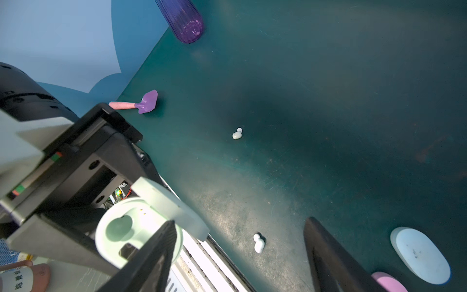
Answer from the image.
Operator question: how far should I jog the arm left/right and up/down to center on the earbud @ (260, 242)? Report lengths in inches.
1.7 right and 8.2 down
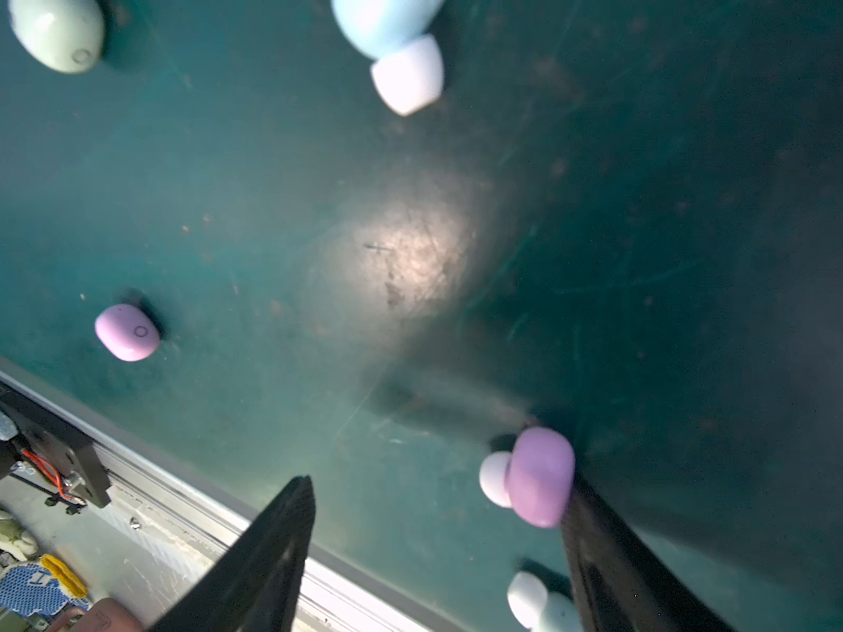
Operator question: how far should I jog the arm left/right and up/down to center on the purple earbud @ (126, 332)? Report lengths in inches.
4.7 left and 0.7 up
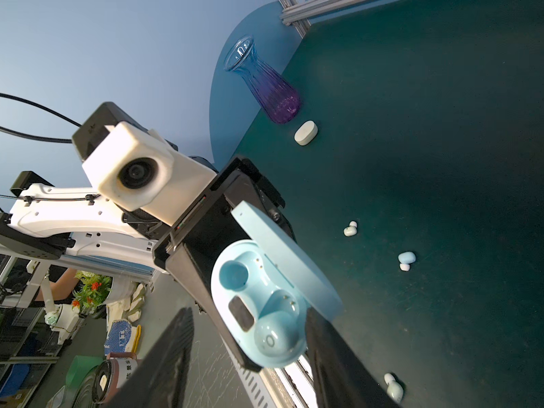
Operator question: how far should I jog the arm left/right and up/down to center on the light blue case @ (262, 271)? Report lengths in inches.
0.1 right and 0.2 up
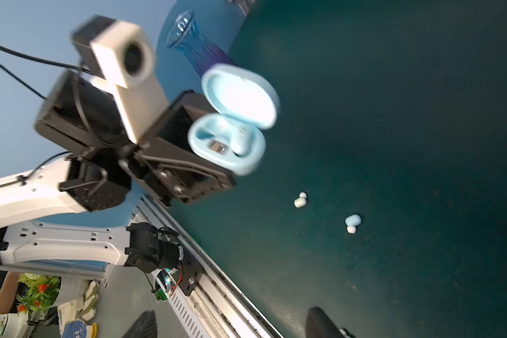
Operator question: how far should I jog the arm left/right and up/down to center on the earbud @ (241, 139)? Report lengths in inches.
0.3 right and 1.9 up
